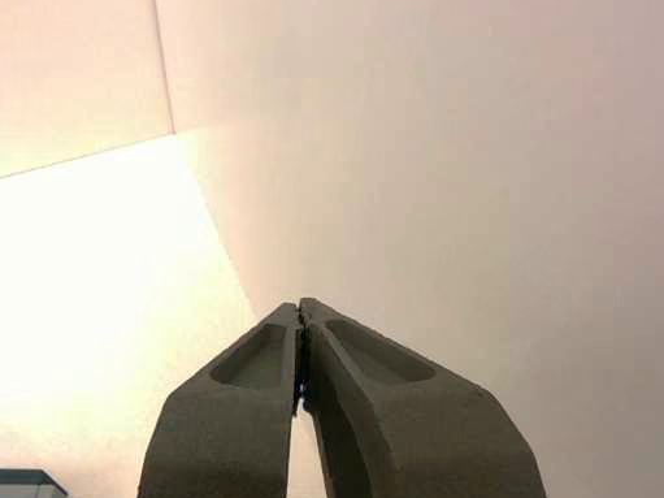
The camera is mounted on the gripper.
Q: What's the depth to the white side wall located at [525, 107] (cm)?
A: 18.6cm
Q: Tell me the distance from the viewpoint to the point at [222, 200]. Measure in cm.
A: 56.3cm
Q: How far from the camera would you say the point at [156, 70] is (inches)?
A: 24.3in
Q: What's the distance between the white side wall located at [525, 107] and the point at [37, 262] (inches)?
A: 21.4in
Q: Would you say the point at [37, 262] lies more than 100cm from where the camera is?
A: no
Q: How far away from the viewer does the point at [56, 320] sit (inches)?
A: 21.0in
